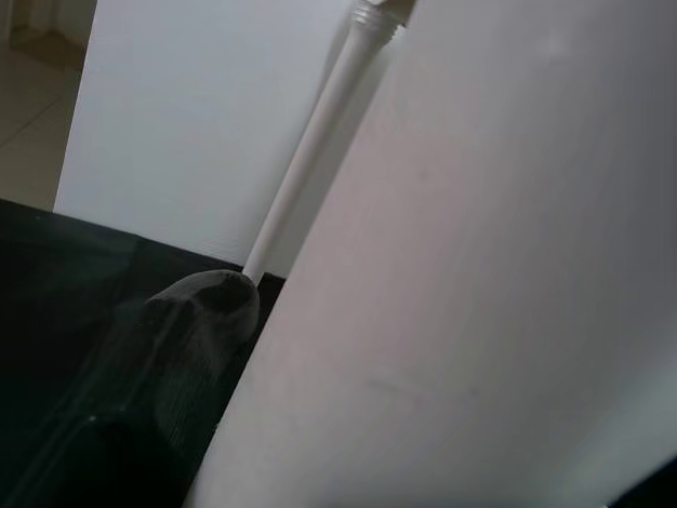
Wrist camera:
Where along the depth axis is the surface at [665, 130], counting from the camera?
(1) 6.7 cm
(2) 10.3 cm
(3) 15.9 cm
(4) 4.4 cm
4
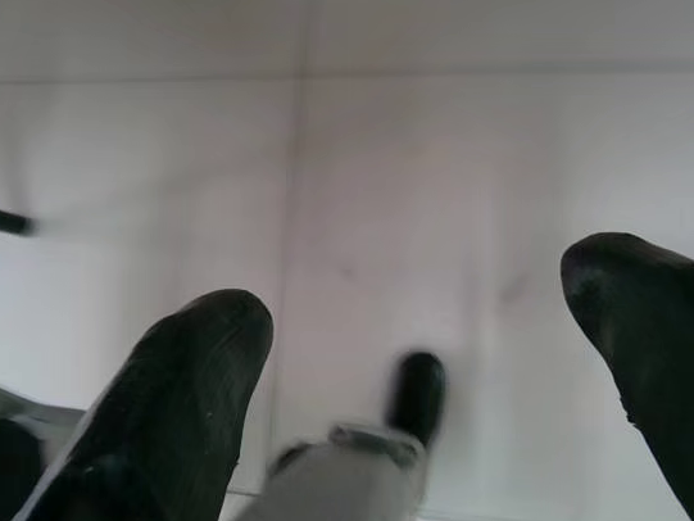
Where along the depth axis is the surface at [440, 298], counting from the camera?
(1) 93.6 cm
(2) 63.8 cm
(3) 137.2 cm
2
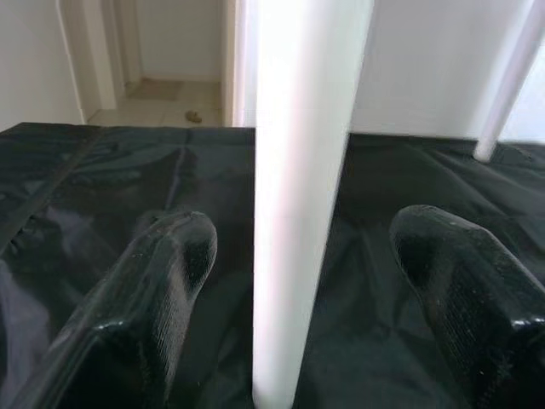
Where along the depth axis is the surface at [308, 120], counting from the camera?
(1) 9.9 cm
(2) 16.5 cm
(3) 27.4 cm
1
